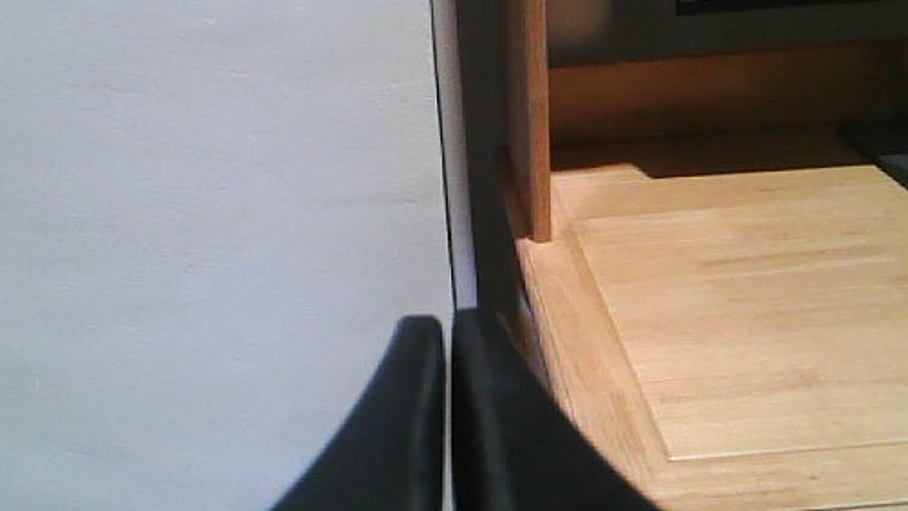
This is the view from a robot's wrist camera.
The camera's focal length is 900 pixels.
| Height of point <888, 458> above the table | 0.0 centimetres. |
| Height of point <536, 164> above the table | 5.9 centimetres. |
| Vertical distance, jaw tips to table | 22.8 centimetres. |
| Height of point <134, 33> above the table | 18.0 centimetres. |
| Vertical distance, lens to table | 29.6 centimetres. |
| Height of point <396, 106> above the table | 11.0 centimetres. |
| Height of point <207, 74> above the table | 14.6 centimetres. |
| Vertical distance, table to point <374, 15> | 17.9 centimetres. |
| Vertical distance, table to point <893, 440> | 0.0 centimetres. |
